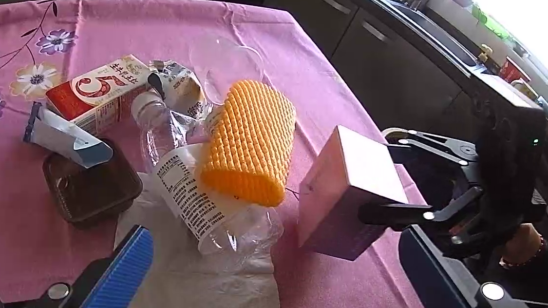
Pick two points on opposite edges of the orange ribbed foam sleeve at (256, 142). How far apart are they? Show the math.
Actual size ≈ 6.5 cm
Opposite edges: (210, 132), (292, 150)
Apparent size = √((292 - 210)² + (150 - 132)²) = 84 px
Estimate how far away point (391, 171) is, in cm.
22.7
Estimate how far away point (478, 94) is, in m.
0.207
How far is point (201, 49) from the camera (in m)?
0.411
